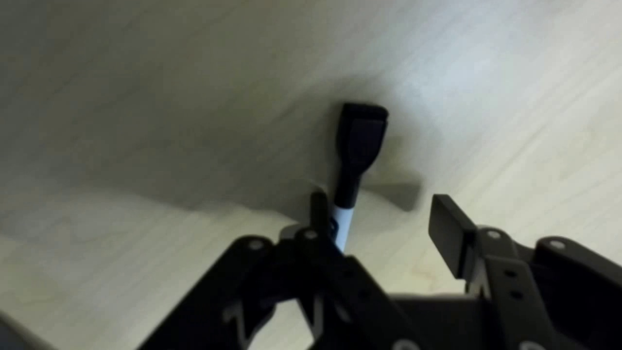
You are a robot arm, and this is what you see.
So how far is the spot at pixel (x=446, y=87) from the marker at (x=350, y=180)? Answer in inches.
about 2.2 inches
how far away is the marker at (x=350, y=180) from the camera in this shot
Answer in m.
about 0.155 metres
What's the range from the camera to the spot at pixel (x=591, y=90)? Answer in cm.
about 16.6 centimetres
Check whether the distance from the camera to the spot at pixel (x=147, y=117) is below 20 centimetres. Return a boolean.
true
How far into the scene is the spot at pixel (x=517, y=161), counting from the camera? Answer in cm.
about 17.9 centimetres
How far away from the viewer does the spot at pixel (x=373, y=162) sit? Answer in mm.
about 151 millimetres
